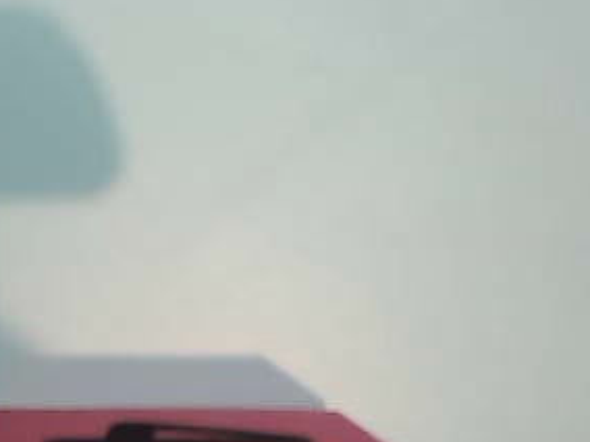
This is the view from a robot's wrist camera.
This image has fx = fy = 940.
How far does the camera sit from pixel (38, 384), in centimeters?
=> 13.5 cm.
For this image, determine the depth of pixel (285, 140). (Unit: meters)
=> 0.145 m.
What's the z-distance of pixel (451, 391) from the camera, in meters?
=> 0.149 m.
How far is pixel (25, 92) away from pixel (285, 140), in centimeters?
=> 3.9 cm.
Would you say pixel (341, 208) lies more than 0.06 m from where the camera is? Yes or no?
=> Yes.
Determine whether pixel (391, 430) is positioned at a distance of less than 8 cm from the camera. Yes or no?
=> No.
